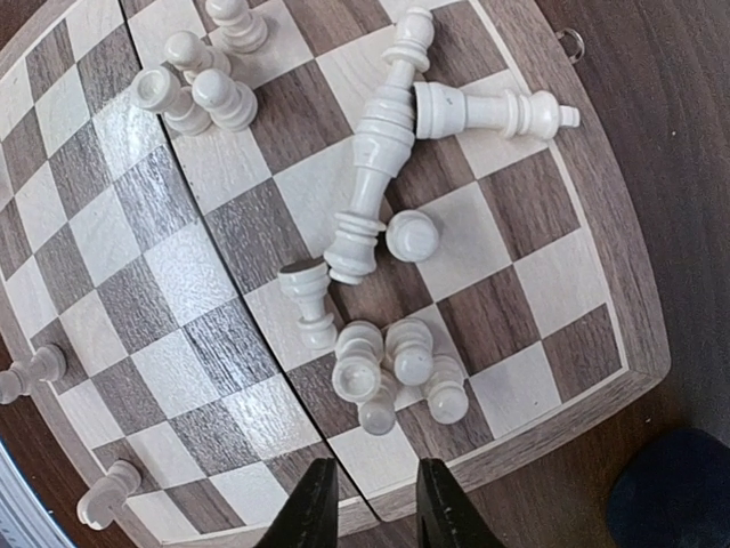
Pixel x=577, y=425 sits 13cm from the camera.
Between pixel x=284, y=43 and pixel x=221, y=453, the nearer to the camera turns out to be pixel x=284, y=43.
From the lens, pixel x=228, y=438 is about 14cm away.
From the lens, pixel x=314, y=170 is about 12cm away.
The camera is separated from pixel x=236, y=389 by 13cm.
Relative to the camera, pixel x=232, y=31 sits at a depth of 10cm.
